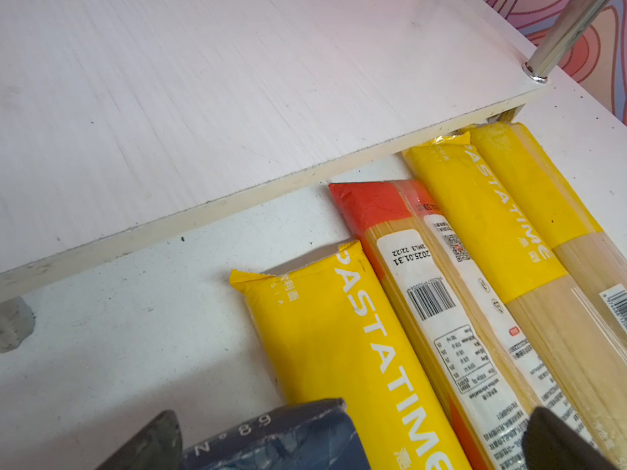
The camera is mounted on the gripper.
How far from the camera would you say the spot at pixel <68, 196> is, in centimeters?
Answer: Around 15.1 centimeters
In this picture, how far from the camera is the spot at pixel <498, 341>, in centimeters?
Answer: Around 20.7 centimeters
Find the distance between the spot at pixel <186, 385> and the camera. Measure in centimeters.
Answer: Around 18.3 centimeters
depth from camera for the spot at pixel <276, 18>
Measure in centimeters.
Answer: Around 26.4 centimeters
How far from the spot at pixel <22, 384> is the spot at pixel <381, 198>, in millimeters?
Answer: Around 215 millimeters
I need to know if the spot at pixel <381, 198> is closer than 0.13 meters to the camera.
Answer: Nope
